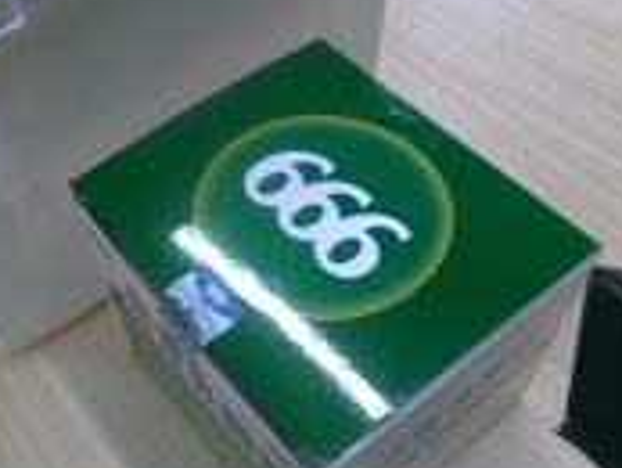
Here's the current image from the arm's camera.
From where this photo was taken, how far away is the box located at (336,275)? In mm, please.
It's roughly 156 millimeters from the lens.
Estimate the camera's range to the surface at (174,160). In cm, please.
Its depth is about 17.3 centimeters.
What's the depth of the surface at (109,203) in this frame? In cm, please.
About 16.7 centimeters from the camera.
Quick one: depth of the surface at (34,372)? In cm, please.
22.4 centimeters, roughly.
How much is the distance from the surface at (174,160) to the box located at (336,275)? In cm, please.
4.6 centimeters
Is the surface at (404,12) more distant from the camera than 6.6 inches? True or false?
True.
